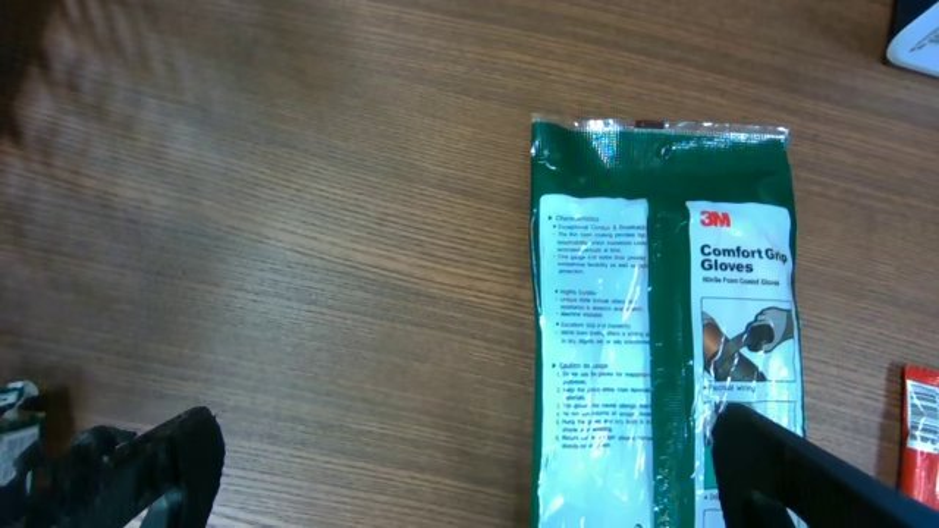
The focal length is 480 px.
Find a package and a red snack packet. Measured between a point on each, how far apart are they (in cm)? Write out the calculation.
Package: at (663, 213), depth ≈ 23.2 cm
Red snack packet: at (914, 420), depth ≈ 23.3 cm
Gap in the image plane ≈ 16.1 cm
Depth gap = 23.3 − 23.2 = 0.1 cm
Straight-line distance = √(gap in the image plane² + depth gap²) = √(16.1² + 0.1²) = 16.1 cm
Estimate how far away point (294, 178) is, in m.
0.236
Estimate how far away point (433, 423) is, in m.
0.225
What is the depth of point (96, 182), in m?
0.231
